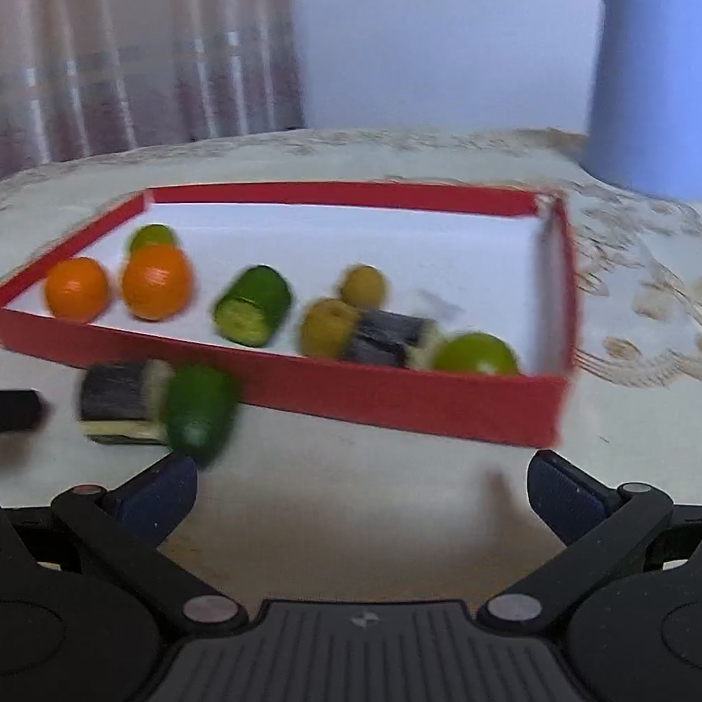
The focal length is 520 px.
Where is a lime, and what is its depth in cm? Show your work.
Location: (470, 354)
Opposite edges: (438, 350), (514, 355)
Apparent size = sqrt((514 - 438)^2 + (355 - 350)^2) = 76 px
Actual size: about 2.8 cm
Distance = focal length * actual size / apparent size = 520 * 2.8 / 76 = 19.2 cm
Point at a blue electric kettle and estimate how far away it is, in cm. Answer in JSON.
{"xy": [662, 129], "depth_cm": 38.6}
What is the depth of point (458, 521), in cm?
16.0
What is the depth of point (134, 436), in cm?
18.6
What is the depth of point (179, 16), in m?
0.988
